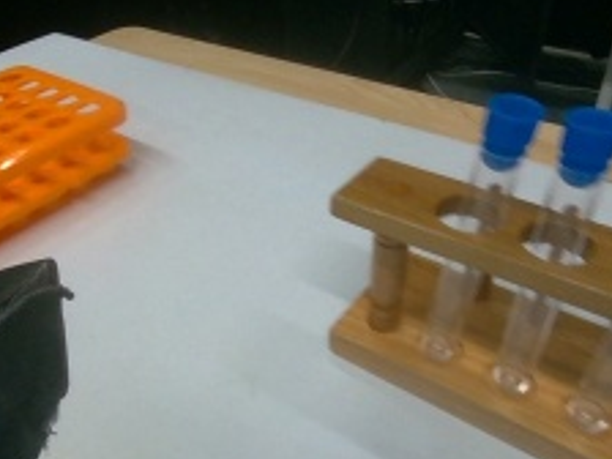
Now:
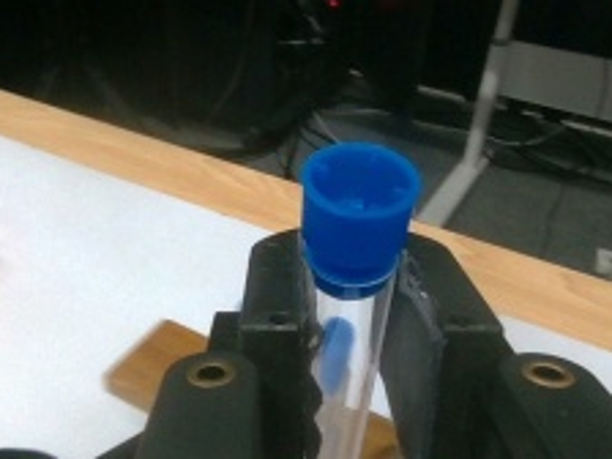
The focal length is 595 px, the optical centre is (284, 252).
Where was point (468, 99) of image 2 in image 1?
[597, 57]
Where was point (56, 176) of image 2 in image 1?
[215, 91]
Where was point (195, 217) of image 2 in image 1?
[355, 122]
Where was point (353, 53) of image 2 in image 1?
[470, 12]
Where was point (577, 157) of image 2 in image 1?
out of view
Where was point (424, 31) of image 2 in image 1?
out of view
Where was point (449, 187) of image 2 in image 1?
hidden
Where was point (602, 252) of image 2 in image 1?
out of view
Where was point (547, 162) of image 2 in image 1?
out of view
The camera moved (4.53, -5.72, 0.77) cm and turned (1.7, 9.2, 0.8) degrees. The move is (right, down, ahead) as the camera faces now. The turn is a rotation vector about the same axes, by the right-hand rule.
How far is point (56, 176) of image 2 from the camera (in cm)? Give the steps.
Same point in image 1: (215, 91)
Lens distortion: small
With the camera's turn undone = (215, 91) rotated by (-1.7, -9.2, -0.8) degrees = (114, 107)
Disparity in y = 107 - 176 = -69 px
Pixels from centre = 107 - 252 = -145 px
Depth = (focal length * move down - pixels from centre * move ahead) / disparity = (595 * (-5.72) - (-145) * 0.77) / (-69) = (-3403.4 - (-111.65)) / (-69) = -3291.75 / (-69) = 47.7 cm
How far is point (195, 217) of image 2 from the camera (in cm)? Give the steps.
Same point in image 1: (355, 122)
Lens distortion: small
With the camera's turn undone = (355, 122) rotated by (-1.7, -9.2, -0.8) degrees = (257, 141)
Disparity in y = 141 - 217 = -76 px
Pixels from centre = 141 - 252 = -111 px
Depth = (focal length * move down - pixels from centre * move ahead) / disparity = (595 * (-5.72) - (-111) * 0.77) / (-76) = (-3403.4 - (-85.47)) / (-76) = -3317.93 / (-76) = 43.7 cm
